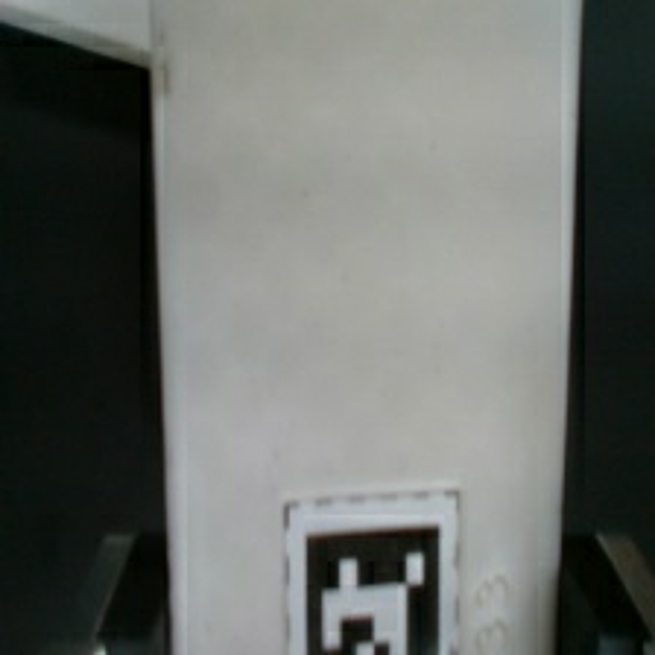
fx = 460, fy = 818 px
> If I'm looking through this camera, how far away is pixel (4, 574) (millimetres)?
About 195 millimetres
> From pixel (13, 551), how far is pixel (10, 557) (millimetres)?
About 2 millimetres
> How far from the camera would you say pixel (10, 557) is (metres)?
About 0.196 metres
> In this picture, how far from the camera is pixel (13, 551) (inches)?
About 7.7 inches
